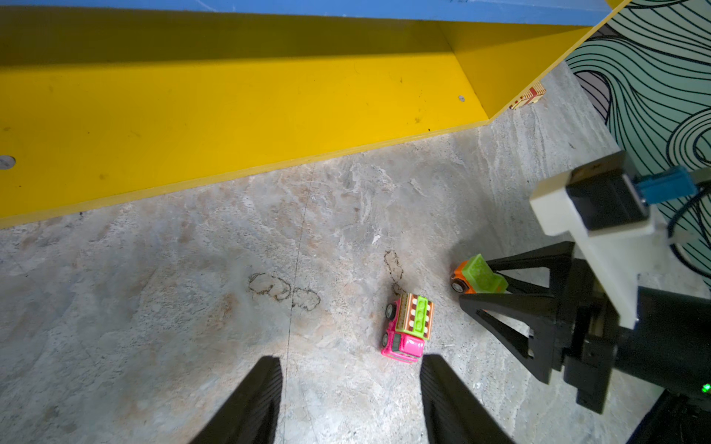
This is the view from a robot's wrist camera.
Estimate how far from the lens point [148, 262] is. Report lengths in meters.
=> About 0.179 m.
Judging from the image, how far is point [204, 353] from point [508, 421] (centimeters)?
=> They're about 26.8 cm apart.
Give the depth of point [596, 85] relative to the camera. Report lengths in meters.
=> Maybe 0.494 m.
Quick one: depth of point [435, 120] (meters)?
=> 0.299 m.
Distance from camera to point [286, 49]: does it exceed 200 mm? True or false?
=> True.
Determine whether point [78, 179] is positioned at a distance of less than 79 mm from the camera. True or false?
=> False.
